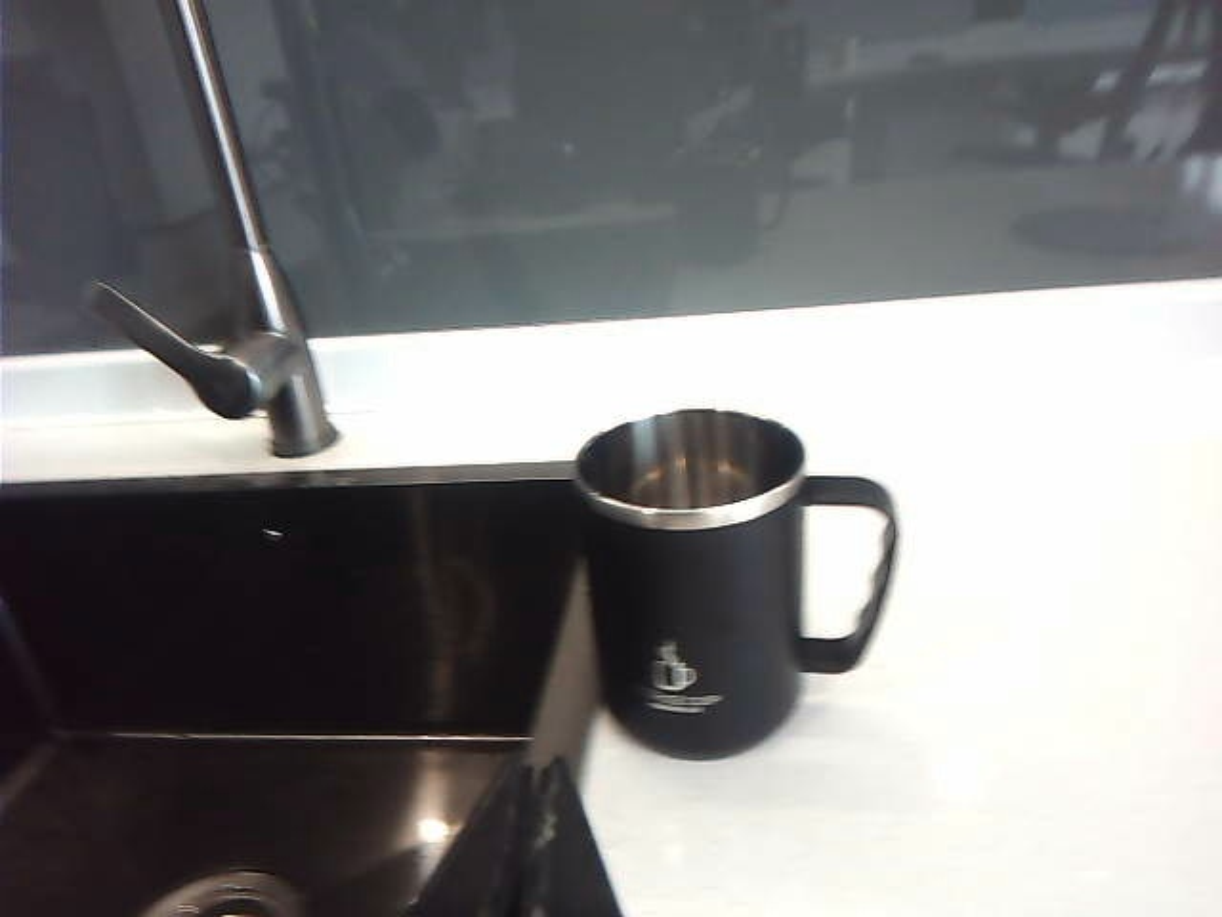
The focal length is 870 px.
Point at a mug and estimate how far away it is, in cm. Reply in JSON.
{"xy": [699, 585], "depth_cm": 28.2}
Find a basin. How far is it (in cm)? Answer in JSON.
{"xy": [270, 612], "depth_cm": 58.1}
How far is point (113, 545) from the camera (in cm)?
57.3
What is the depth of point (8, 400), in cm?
69.9
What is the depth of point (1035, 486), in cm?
47.7
